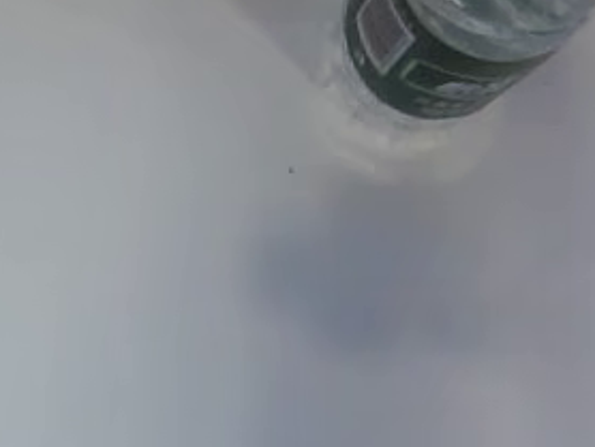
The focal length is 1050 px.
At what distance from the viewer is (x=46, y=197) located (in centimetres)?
34.2

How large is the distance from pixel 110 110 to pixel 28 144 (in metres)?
0.030

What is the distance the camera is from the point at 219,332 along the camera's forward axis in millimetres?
346

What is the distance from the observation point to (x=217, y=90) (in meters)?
0.363

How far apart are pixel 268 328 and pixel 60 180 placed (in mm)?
85

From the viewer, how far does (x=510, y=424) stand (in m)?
0.362

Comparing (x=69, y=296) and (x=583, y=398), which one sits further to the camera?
(x=583, y=398)

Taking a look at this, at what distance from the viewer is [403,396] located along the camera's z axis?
35.5 cm

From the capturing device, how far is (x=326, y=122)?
37.0 centimetres

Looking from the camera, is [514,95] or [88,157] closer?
[88,157]

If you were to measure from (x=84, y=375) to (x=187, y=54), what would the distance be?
0.115 m

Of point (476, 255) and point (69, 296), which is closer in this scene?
point (69, 296)

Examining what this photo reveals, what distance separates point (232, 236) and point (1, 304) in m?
0.080

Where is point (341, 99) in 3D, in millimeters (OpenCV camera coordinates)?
(15, -43, 369)

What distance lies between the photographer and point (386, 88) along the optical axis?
1.107 ft

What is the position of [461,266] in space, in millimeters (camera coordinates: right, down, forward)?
(56, 15, 370)

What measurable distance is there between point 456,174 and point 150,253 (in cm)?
11.2

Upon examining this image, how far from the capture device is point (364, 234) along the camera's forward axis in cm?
36.4

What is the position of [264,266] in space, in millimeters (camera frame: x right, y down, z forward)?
(-11, 14, 354)

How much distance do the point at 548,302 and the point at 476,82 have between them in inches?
3.81

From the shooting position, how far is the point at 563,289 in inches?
14.84
